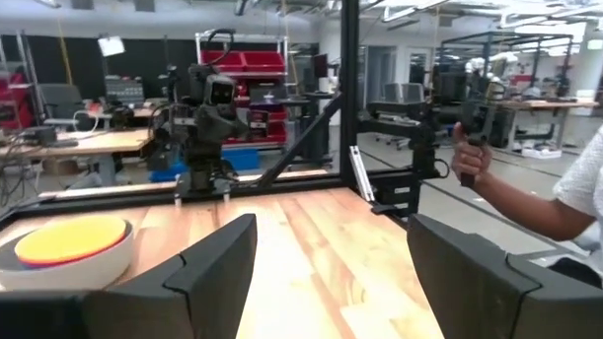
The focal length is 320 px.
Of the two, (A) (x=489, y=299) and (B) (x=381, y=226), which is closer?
(A) (x=489, y=299)

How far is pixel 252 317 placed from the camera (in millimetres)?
369

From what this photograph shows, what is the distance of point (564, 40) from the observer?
4.731m

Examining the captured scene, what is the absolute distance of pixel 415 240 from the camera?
10.0 centimetres

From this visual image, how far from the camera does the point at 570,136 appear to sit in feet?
16.055

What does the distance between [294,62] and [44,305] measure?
5.419 metres

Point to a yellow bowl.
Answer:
(70, 239)

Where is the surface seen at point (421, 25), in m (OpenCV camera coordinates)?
(1.912, -2.292, 5.053)

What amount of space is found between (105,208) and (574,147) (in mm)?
6330

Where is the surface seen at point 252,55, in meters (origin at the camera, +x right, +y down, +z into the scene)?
(-0.771, -1.784, 5.042)

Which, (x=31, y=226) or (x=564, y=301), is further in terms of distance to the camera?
(x=31, y=226)

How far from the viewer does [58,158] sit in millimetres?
1976

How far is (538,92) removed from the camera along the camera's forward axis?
4872 mm

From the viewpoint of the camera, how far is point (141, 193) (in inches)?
30.49

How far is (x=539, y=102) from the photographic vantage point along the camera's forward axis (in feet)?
15.617

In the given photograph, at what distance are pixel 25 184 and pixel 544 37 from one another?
671.9 cm

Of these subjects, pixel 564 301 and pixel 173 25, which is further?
pixel 173 25

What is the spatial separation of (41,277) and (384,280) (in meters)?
0.424
